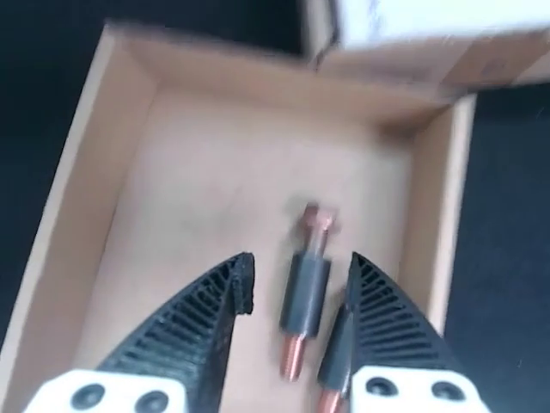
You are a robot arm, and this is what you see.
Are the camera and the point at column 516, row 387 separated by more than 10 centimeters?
Yep.
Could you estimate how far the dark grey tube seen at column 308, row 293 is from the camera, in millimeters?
About 164 millimeters from the camera.
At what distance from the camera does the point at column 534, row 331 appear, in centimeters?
Looks like 17.4 centimeters.
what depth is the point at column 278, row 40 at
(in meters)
That's 0.202 meters.
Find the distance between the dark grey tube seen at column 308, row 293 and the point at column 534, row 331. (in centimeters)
Close to 10.4 centimeters.
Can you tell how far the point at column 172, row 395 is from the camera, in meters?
Somewhere near 0.073 meters.
